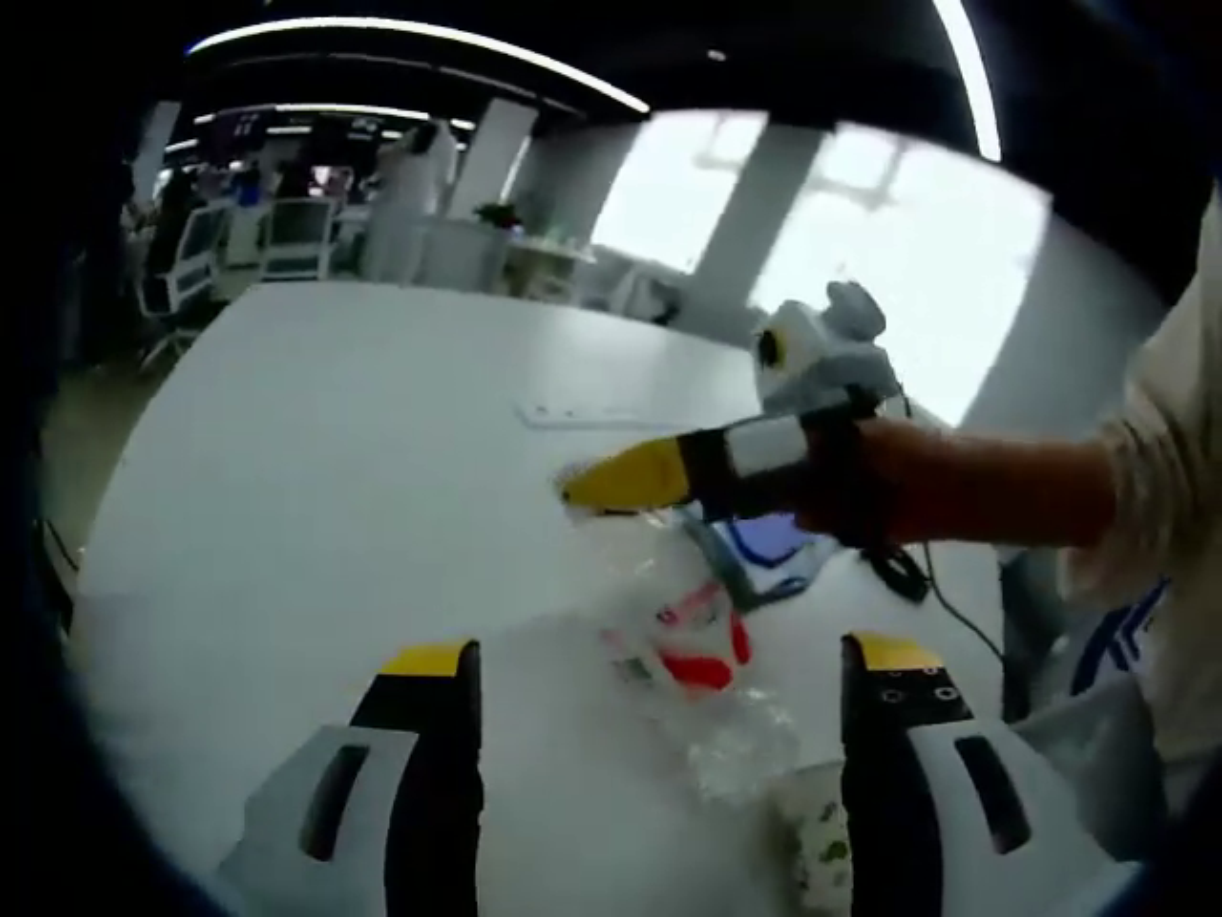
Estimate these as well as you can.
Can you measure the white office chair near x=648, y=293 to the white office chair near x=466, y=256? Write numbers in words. two hundred twelve centimetres
